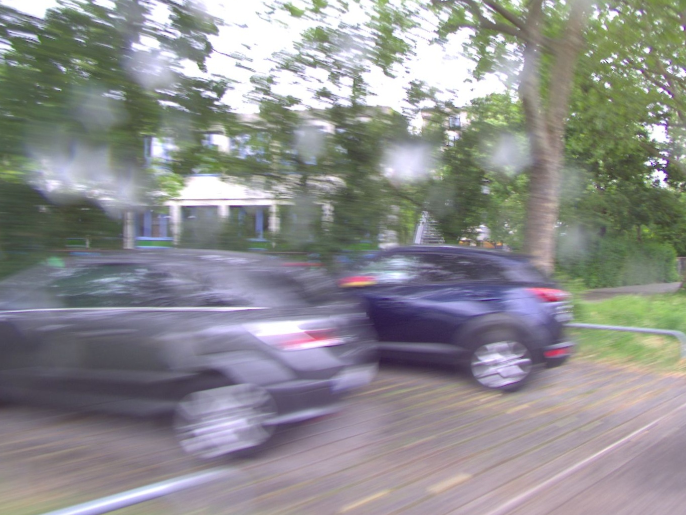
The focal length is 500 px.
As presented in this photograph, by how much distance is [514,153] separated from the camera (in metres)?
14.4

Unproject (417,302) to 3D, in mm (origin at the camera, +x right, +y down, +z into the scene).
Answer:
(840, 488, 5606)

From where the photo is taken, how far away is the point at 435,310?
18.1ft

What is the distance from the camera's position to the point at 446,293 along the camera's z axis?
18.0 feet

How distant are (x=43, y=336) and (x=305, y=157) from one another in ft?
31.4

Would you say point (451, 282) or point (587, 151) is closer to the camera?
point (451, 282)

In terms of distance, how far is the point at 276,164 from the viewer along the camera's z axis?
11616 millimetres

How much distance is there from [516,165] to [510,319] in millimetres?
9029

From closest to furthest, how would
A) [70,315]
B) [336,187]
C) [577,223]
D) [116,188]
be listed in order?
[70,315] < [116,188] < [336,187] < [577,223]

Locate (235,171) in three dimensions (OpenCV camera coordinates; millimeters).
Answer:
(-2487, -1931, 11601)

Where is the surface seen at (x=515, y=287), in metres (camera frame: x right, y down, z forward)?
(1.85, 0.31, 5.31)

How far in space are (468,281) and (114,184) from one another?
584cm

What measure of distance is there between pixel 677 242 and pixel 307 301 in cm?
3132

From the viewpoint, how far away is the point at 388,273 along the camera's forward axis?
19.6 feet

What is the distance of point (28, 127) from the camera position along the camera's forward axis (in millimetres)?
6106

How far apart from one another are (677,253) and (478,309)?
25875 millimetres

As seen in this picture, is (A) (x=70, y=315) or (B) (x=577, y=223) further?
(B) (x=577, y=223)

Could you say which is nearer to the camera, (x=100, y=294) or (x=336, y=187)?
(x=100, y=294)

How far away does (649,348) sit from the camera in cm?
780

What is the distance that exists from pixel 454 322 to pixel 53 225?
6029 millimetres

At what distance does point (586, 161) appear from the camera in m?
21.8

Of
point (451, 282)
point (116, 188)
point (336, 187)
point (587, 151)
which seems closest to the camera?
point (451, 282)

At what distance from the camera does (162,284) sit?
3797 mm
